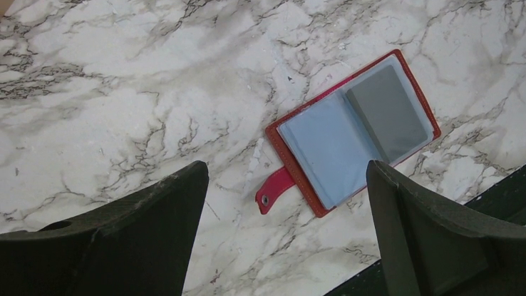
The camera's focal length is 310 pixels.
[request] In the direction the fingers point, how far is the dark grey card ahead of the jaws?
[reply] The approach depth from the fingertips to the dark grey card is about 13.0 cm.
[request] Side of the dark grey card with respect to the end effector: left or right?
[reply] Compared with the jaws, the dark grey card is off to the right.
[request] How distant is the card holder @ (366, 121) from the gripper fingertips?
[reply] The card holder @ (366, 121) lies roughly 16.8 cm from the fingertips.
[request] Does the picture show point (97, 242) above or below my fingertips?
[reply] Point (97, 242) appears below the fingertips in the picture.
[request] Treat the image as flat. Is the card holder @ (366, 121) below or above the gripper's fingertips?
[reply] In the image, the card holder @ (366, 121) is above the gripper's fingertips.
